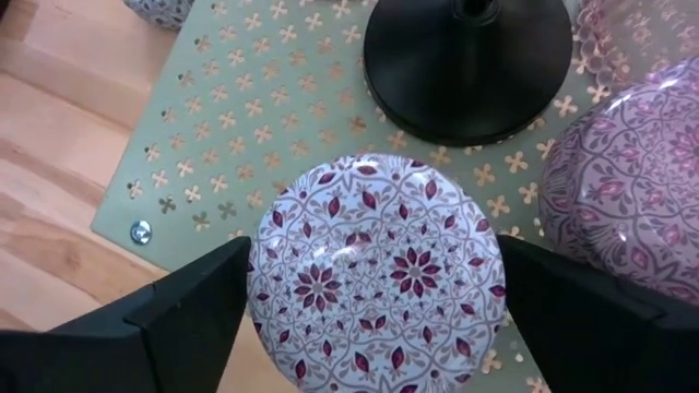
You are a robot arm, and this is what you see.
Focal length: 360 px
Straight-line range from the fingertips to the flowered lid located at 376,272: 2.9 centimetres.
